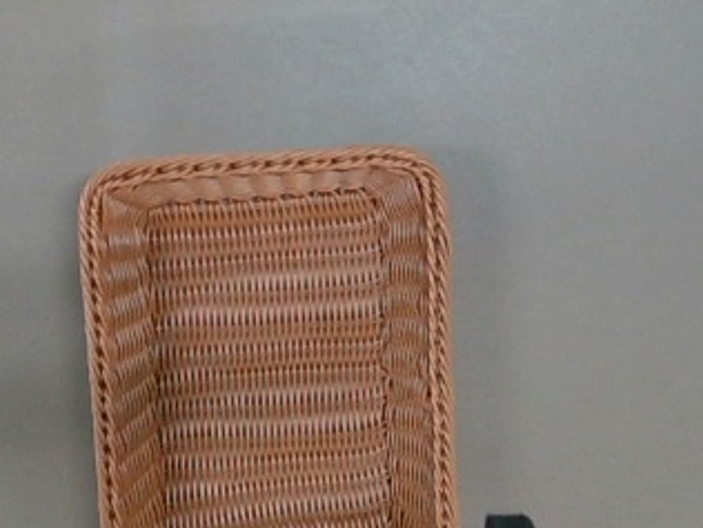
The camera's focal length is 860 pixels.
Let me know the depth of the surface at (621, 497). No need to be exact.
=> 680 millimetres
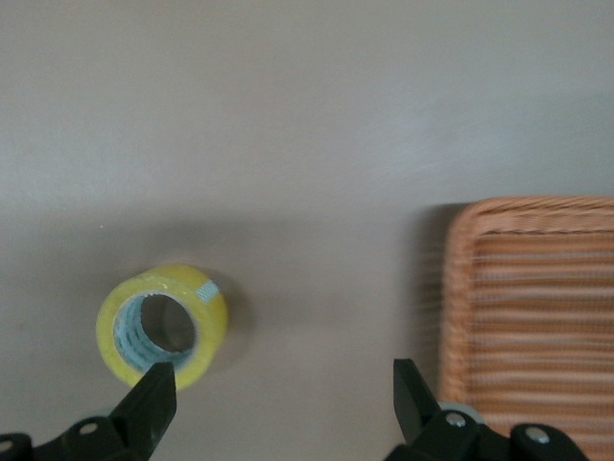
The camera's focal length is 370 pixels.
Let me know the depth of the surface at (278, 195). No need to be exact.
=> 349 millimetres
